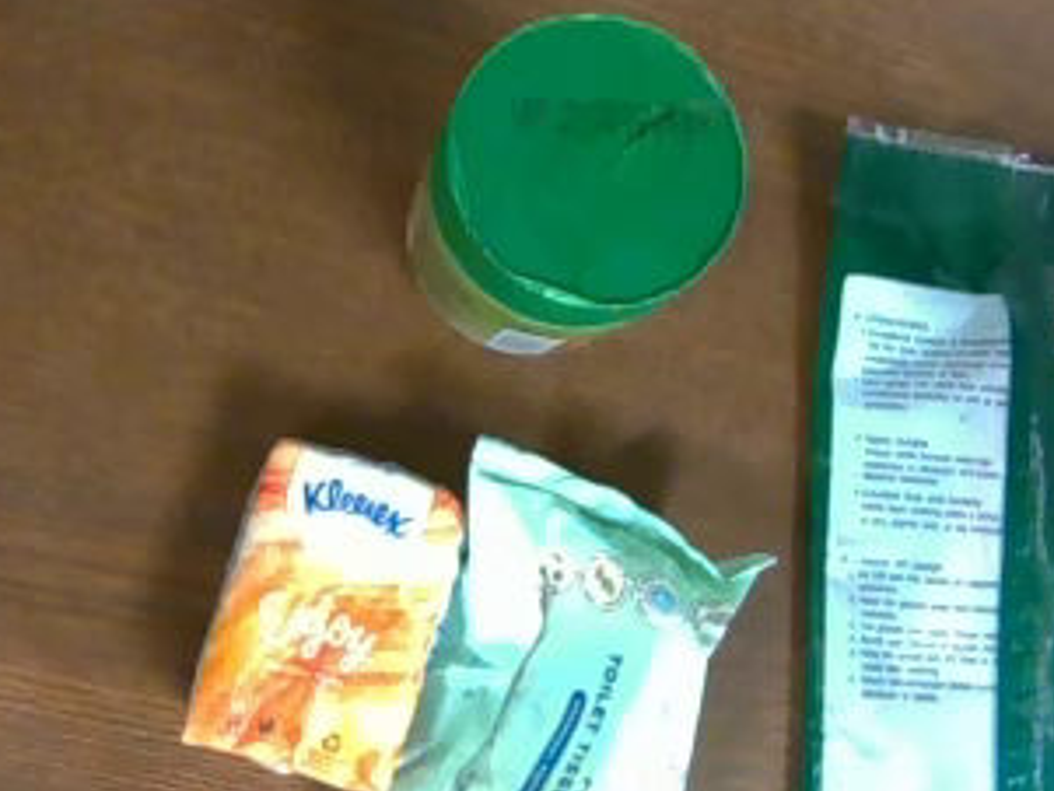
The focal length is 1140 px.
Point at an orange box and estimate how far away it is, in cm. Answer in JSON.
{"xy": [348, 554], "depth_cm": 27.6}
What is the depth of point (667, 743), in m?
0.266
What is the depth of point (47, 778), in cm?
28.3
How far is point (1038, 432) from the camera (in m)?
0.327
